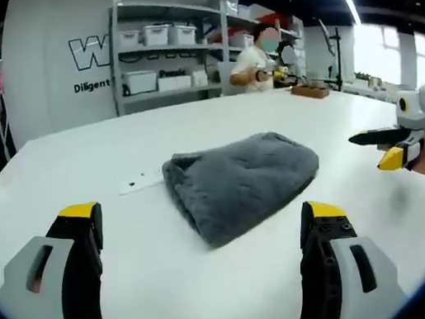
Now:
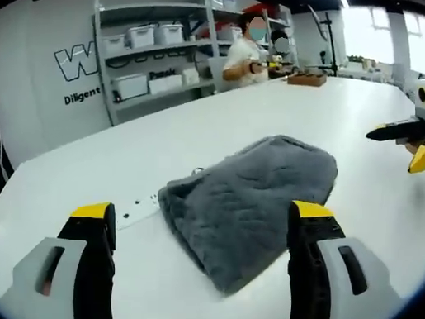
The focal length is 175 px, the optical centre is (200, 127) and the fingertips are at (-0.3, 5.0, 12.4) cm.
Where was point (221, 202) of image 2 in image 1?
[215, 175]
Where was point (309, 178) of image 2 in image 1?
[290, 165]
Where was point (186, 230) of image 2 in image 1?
[184, 193]
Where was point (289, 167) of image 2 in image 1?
[274, 155]
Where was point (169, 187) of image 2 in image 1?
[173, 158]
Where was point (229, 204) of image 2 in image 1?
[221, 176]
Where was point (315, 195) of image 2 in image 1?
[295, 178]
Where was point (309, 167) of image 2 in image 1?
[291, 157]
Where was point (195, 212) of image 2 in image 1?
[192, 180]
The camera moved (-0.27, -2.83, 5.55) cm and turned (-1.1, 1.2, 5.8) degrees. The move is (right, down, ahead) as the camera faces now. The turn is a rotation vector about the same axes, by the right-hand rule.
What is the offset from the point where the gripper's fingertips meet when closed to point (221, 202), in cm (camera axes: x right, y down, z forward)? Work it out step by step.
Same point in image 1: (215, 175)
Lens distortion: too large to triangulate
Depth ≈ 19.5 cm
Right of the camera ≈ 2.5 cm
Down from the camera ≈ 9.0 cm
Offset = (right, down, depth) - fingertips = (2.5, 9.0, 19.5) - (-0.3, 5.0, 12.4) = (2.8, 4.0, 7.1) cm
Would closing now pinch that exact spot? no
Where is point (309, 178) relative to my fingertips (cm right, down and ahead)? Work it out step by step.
Same point in image 1: (290, 165)
Lens distortion: too large to triangulate
Depth ≈ 19.8 cm
Right of the camera ≈ 14.8 cm
Down from the camera ≈ 7.0 cm
Offset = (right, down, depth) - fingertips = (14.8, 7.0, 19.8) - (-0.3, 5.0, 12.4) = (15.1, 2.0, 7.4) cm
Would closing now pinch that exact spot? no
